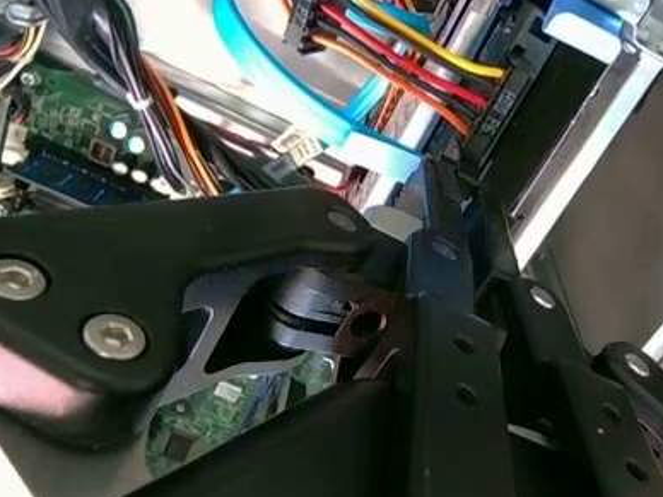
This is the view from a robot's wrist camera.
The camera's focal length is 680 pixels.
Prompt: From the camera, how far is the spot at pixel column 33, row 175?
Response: 12.0 inches

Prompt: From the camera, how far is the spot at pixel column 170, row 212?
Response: 3.8 inches

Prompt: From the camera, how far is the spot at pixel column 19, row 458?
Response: 2.7 inches

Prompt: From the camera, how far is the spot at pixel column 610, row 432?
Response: 3.4 inches

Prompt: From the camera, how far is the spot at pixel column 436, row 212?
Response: 5.2 inches

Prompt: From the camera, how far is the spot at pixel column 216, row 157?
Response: 10.4 inches

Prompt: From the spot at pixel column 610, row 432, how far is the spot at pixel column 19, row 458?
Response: 2.7 inches

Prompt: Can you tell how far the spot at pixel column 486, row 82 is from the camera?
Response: 5.8 inches

